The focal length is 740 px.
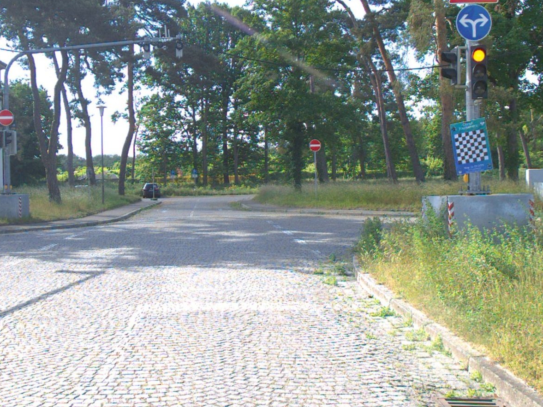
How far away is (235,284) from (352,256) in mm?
4326

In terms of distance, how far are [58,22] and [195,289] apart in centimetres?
2457

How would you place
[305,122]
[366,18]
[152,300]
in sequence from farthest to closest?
1. [305,122]
2. [366,18]
3. [152,300]

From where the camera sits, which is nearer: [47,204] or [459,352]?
[459,352]

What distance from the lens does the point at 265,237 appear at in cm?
1975

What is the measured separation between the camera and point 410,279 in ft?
32.3

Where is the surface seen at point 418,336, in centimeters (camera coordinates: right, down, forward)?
(148, 128, 765)

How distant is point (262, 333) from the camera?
24.6 feet

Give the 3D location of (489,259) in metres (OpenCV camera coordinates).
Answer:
(2.49, 0.61, 8.71)

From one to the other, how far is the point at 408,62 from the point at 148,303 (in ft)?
90.8

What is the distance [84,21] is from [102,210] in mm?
9520

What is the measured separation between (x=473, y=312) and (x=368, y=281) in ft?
11.6

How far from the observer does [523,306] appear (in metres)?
7.31

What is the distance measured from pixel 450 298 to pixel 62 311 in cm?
448

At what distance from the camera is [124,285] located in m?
11.0

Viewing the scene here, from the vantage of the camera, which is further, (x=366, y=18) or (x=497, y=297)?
(x=366, y=18)

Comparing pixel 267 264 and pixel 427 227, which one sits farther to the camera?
pixel 267 264

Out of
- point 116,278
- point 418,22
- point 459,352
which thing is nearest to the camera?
point 459,352

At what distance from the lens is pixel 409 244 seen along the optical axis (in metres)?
10.9

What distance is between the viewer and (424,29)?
3390 cm

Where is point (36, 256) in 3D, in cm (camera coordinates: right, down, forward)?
(-510, 109, 1597)

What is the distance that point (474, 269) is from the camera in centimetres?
878

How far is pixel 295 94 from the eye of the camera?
40265mm
